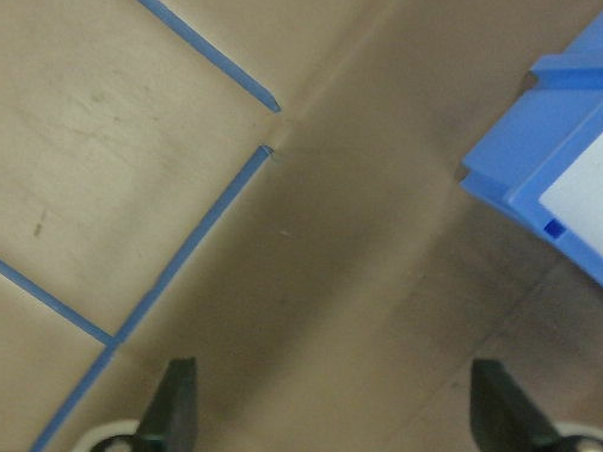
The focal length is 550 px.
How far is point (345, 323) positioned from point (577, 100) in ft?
0.774

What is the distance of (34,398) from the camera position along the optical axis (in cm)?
47.1

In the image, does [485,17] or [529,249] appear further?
[529,249]

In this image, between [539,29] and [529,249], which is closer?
[539,29]

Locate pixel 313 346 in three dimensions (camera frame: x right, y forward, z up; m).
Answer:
(0.010, 0.462, -0.100)

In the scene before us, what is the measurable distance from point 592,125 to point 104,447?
0.925 feet

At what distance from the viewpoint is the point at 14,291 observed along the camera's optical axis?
1.463 feet

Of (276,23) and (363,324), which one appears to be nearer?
(276,23)

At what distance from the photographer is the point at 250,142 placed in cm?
41.8

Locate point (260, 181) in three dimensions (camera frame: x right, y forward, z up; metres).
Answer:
(-0.032, 0.426, 0.034)

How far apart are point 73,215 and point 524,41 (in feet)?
1.200

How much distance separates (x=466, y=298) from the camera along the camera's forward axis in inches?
17.85

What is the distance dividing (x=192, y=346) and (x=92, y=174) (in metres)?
0.162

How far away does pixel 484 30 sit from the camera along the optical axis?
0.400 m

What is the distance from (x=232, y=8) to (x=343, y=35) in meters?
0.083

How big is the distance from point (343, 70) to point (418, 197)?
11.3 centimetres

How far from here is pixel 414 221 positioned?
0.436 metres

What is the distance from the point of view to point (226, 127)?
41.5 cm

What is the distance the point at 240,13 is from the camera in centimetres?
39.4

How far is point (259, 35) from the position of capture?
39.8cm

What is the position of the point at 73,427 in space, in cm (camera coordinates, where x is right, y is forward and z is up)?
(-19.8, 47.8, -17.5)
